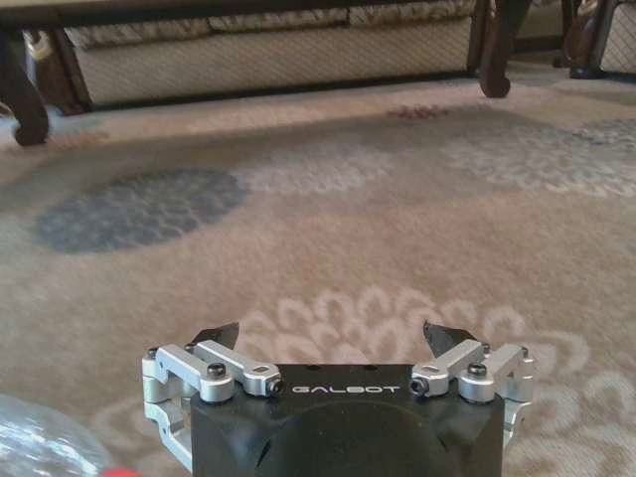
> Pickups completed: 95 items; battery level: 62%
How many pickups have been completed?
95 items have been picked up.
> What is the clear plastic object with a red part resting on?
It is resting on the patterned carpet.
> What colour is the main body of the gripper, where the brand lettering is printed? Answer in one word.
Black
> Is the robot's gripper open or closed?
The gripper is open.
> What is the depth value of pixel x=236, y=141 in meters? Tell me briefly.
That's 1.069 m.
